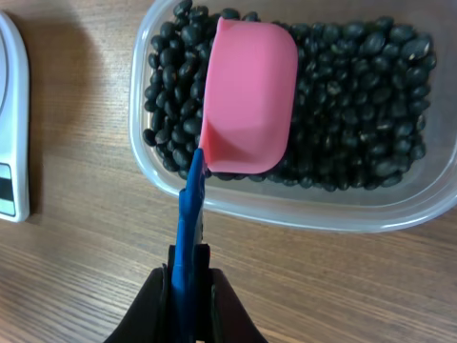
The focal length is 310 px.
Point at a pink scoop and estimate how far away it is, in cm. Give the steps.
Location: (250, 86)
Edge pixels: (242, 172), (256, 23)
Size in pixels = sqrt((256 - 242)**2 + (172 - 23)**2) = 150 px
Actual size ~ 6.5 cm
Distance = focal length * actual size / size in pixels = 310 * 6.5 / 150 = 13.4 cm
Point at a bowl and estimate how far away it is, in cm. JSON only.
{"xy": [445, 175], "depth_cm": 12.0}
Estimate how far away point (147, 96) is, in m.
0.171
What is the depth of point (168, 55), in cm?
16.2
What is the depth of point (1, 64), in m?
0.283
